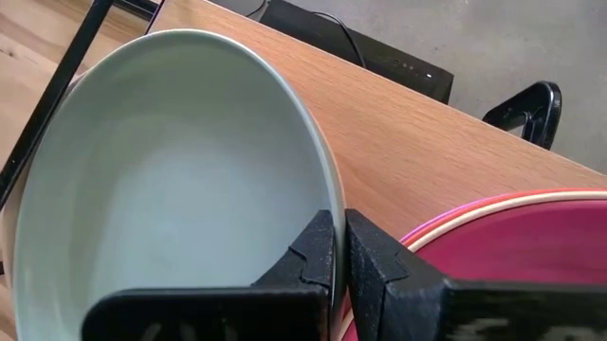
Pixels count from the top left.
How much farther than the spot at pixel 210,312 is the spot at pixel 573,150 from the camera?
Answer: Approx. 1006 millimeters.
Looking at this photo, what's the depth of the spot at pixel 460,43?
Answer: Approx. 1126 millimeters.
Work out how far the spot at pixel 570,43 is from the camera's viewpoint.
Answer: Approx. 1070 millimeters.
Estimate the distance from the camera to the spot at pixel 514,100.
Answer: Approx. 304 millimeters.
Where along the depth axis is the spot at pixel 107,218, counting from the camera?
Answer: Approx. 171 millimeters.
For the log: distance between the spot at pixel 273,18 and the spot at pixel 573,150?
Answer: Approx. 1074 millimeters.
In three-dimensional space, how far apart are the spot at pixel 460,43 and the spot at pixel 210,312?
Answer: Approx. 1323 millimeters.
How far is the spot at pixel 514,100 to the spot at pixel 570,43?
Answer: Approx. 1111 millimeters.
